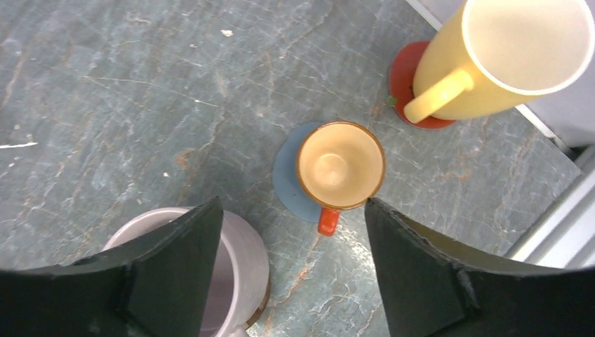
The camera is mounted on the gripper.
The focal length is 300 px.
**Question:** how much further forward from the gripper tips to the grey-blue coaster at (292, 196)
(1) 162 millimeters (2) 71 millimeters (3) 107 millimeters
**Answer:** 2

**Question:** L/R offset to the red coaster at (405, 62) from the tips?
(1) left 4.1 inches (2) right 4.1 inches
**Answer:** 2

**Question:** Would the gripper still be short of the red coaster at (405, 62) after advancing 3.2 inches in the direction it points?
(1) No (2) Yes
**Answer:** 2

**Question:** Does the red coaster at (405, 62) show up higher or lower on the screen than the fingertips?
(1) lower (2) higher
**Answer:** 2

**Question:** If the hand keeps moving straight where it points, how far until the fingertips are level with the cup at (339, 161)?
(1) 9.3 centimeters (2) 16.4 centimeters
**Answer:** 1

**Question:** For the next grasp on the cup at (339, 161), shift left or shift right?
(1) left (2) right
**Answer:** 2

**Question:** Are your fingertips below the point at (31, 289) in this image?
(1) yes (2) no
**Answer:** 2

